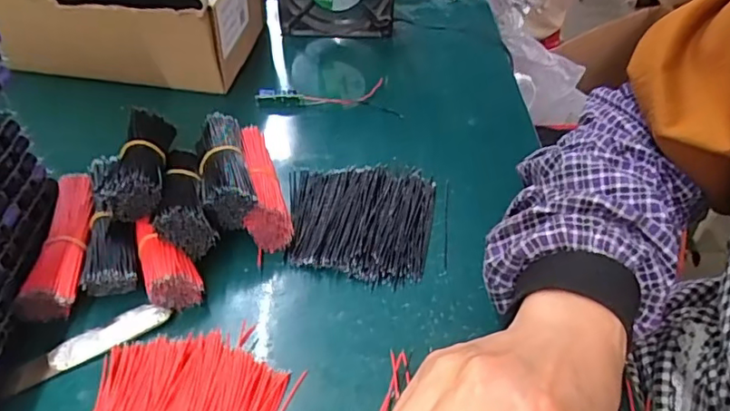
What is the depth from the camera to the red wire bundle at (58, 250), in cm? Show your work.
Edges: (87, 174), (36, 321)
True span parallel to the image plane ~ 10.0 cm
Span in pixels = sqrt((87 - 36)**2 + (321 - 174)**2) = 156 px
Focal length ~ 560 px
Depth = focal length * true span / span in pixels = 560 * 10.0 / 156 = 35.9 cm
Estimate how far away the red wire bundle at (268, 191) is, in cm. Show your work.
Edges: (243, 127), (282, 251)
True span parallel to the image plane ~ 9.5 cm
Span in pixels = sqrt((282 - 243)**2 + (251 - 127)**2) = 130 px
Depth = focal length * true span / span in pixels = 560 * 9.5 / 130 = 40.9 cm
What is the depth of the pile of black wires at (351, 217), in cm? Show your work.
Edges: (291, 221), (433, 221)
True span parallel to the image plane ~ 10.3 cm
Span in pixels = 433 - 291 = 142 px
Depth = focal length * true span / span in pixels = 560 * 10.3 / 142 = 40.6 cm
